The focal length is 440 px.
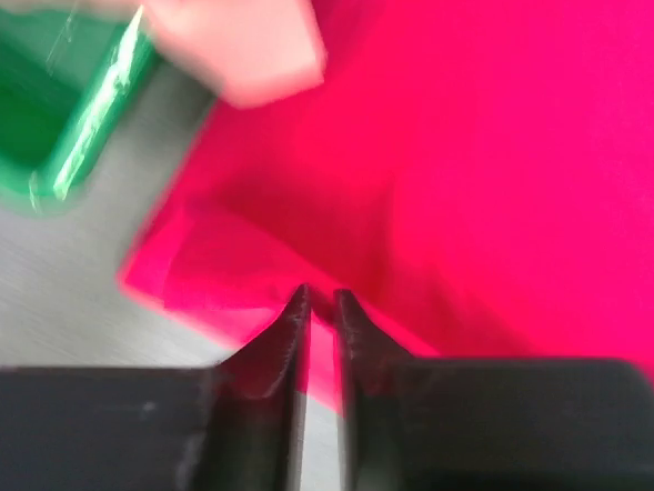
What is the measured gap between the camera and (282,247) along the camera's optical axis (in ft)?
0.71

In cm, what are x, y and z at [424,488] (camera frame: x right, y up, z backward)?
(0.9, -2.3, -4.1)

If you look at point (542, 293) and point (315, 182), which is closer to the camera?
point (315, 182)

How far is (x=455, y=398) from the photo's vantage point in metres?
0.03

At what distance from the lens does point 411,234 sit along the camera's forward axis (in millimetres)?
226

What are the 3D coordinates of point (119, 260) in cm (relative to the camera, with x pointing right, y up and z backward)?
(-10.8, -0.8, -22.9)

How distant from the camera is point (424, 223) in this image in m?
0.23

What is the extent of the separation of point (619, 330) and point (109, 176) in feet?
0.96

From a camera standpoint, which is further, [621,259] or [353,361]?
[621,259]

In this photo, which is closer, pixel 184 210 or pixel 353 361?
pixel 353 361

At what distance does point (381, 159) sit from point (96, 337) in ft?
0.61

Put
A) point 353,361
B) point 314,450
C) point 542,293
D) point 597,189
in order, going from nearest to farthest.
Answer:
point 353,361, point 597,189, point 542,293, point 314,450

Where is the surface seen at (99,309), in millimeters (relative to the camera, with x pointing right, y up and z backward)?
(-125, -35, -240)

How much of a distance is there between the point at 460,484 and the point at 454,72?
20.1 centimetres

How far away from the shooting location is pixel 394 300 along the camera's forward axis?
233 mm

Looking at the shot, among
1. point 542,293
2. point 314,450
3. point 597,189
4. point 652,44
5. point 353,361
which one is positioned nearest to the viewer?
point 353,361

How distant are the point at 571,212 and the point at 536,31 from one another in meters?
0.09

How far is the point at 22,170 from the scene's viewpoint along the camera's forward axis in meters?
0.15

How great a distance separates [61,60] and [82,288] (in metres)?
0.11

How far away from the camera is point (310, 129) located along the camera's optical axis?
0.666 feet

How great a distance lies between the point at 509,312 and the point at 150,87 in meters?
0.22

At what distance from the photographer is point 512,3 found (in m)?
0.19

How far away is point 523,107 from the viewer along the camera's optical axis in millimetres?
208
